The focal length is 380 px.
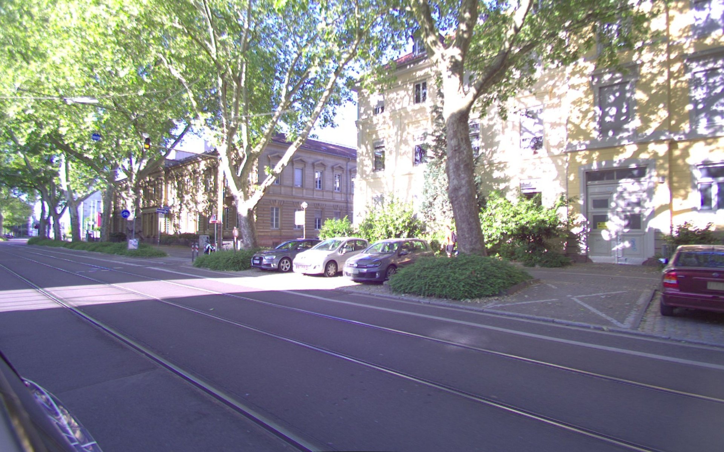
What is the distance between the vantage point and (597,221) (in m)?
17.7

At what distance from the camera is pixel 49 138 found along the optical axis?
2830 cm

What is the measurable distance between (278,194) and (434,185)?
867 inches

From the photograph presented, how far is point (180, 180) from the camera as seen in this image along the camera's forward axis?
159 feet

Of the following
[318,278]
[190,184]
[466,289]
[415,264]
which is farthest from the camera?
[190,184]

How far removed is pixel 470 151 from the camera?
1110 centimetres

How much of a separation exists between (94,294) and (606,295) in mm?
13032

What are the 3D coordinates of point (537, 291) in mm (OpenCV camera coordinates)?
(4966, 1790, 10335)

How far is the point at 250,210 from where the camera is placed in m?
18.5

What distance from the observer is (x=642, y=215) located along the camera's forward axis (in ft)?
54.5

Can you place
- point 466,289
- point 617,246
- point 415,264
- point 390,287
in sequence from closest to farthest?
1. point 466,289
2. point 390,287
3. point 415,264
4. point 617,246

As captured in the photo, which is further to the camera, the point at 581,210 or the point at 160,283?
the point at 581,210

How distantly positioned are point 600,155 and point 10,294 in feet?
72.4

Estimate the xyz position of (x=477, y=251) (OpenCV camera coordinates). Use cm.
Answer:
(355, 75, 1100)

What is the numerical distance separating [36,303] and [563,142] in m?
21.4

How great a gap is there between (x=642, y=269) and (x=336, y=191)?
3201 cm

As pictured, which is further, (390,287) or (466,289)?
(390,287)

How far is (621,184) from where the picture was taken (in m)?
17.1

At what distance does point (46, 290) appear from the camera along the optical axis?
10.1 metres

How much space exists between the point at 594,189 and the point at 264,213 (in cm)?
2744

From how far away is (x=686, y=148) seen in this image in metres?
15.9

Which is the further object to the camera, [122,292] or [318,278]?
[318,278]

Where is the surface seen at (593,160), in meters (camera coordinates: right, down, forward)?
(11.09, -2.93, 17.59)
